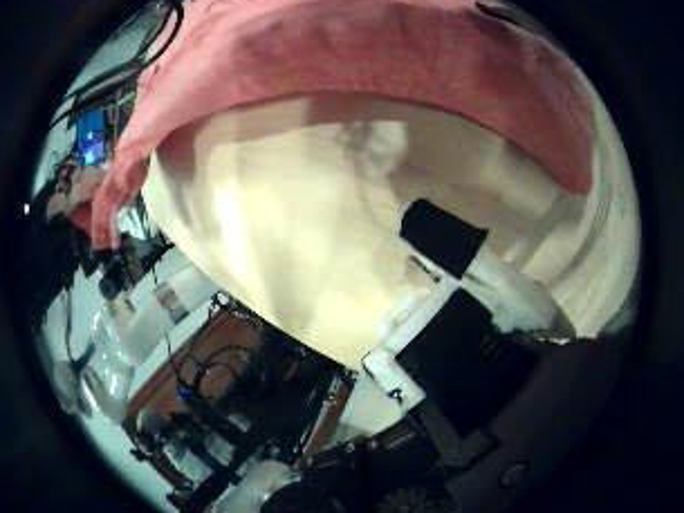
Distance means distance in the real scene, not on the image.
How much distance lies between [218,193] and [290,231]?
9.7 centimetres

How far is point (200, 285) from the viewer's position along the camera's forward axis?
0.30 meters

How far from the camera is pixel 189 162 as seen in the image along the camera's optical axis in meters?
0.13

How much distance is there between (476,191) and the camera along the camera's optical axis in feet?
0.22

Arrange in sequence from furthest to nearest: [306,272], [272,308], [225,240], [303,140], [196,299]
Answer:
[196,299]
[272,308]
[225,240]
[306,272]
[303,140]

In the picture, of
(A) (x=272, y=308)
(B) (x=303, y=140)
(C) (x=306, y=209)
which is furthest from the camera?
(A) (x=272, y=308)

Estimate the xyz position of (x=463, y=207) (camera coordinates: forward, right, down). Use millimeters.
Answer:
(75, 63, -25)

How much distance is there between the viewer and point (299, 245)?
0.13 m

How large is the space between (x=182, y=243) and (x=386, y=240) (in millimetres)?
402

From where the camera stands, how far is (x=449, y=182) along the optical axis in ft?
0.24

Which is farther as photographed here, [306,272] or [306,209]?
[306,272]

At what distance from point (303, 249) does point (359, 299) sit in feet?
0.20

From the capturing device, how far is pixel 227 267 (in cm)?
21.6

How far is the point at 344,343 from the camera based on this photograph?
0.627 feet

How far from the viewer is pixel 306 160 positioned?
0.09m

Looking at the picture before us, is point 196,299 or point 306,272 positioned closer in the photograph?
point 306,272

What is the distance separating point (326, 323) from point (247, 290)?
0.425 feet

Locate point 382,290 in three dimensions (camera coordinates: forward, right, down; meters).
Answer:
(0.125, 0.030, 0.025)

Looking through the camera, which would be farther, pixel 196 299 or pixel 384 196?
pixel 196 299

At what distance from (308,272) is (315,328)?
0.299 ft

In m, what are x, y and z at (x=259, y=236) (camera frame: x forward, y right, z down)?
(0.148, -0.078, -0.019)

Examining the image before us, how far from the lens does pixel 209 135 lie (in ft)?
0.35

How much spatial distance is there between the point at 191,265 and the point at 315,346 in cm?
34.4
